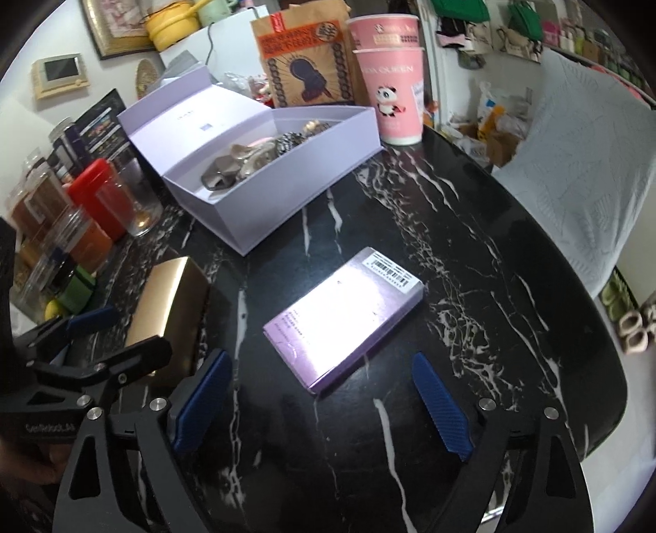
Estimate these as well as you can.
<question>Give me the longest visible dimension of the purple box. Answer in m. Just the number.</question>
<answer>0.090</answer>
<question>How far does the purple box lie from the point of view of this shot? Answer in m. Just the number.</question>
<answer>0.141</answer>
